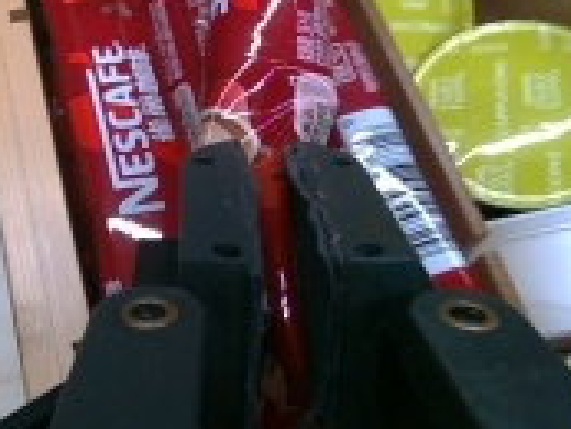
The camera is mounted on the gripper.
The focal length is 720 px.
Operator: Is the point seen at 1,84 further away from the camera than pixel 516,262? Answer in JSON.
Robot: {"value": false}
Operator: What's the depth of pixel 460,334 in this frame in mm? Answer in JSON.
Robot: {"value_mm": 72}
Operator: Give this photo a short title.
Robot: Gripper reaching for coffee packets
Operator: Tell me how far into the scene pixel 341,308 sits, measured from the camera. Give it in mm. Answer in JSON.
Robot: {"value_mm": 79}
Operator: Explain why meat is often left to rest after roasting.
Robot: Resting lets the juices settle back through the meat, so less runs out when it is cut.
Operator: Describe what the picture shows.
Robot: A dark two-fingered gripper is held over shiny red packets in a compartment, with round green-lidded items in the compartment beside them.
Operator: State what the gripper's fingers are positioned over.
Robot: Shiny red Nescafe packets
